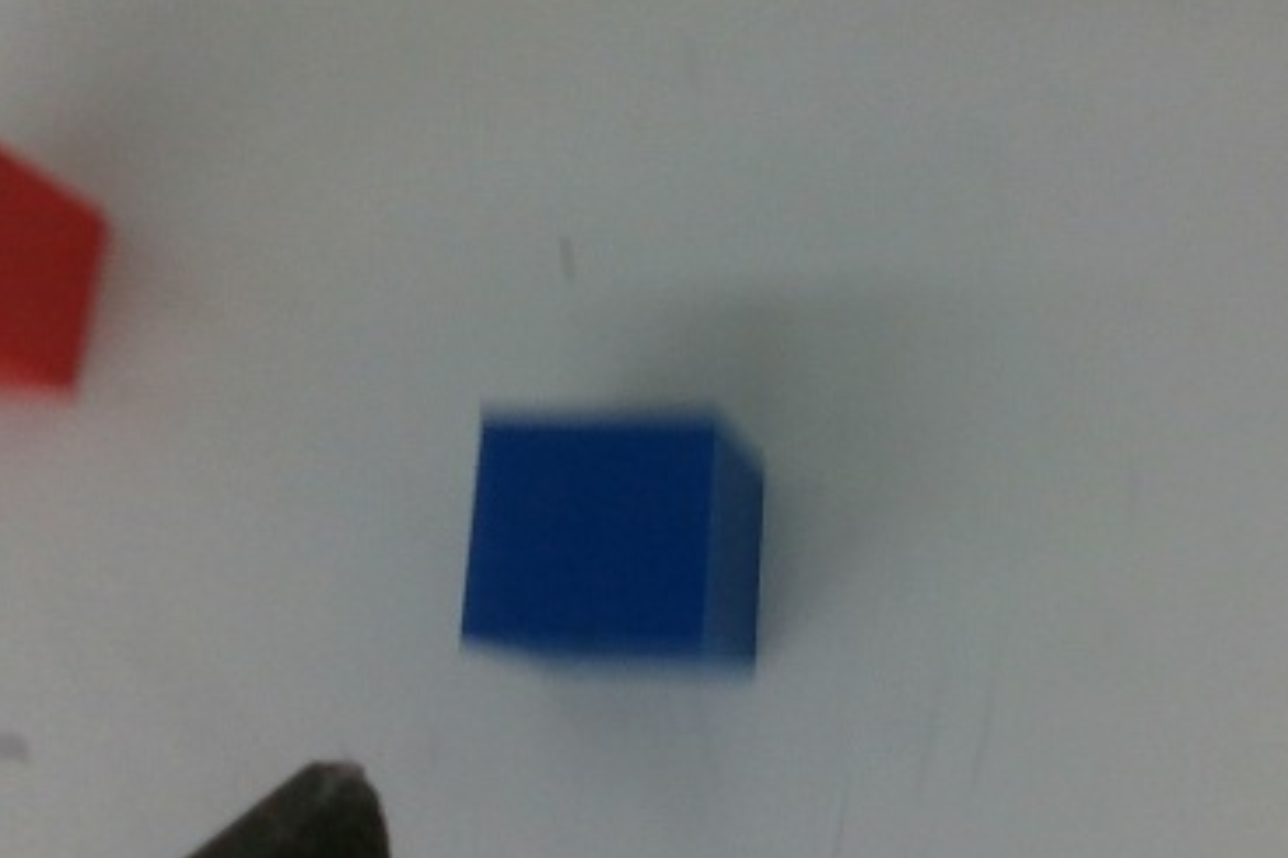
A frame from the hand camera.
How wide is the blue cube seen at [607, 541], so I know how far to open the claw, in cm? Approx. 6.3 cm.
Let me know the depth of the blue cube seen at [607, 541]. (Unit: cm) Approx. 30.8 cm.
